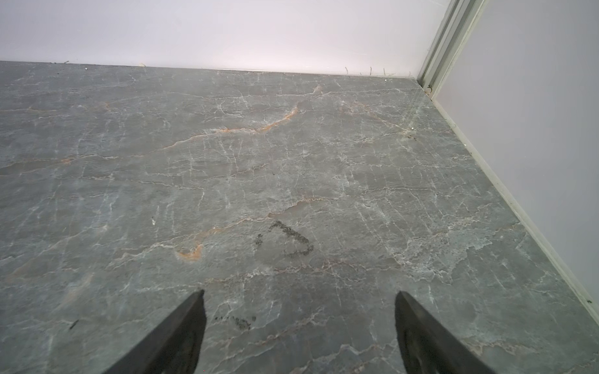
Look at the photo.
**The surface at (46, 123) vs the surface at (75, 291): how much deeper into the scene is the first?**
My estimate is 10.2cm.

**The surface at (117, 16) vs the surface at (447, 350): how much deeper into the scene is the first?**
My estimate is 25.8cm.

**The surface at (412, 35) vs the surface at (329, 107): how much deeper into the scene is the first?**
My estimate is 6.1cm.

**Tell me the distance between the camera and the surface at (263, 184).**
Maybe 22.2cm.

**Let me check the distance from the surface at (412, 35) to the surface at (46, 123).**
approx 54.2cm

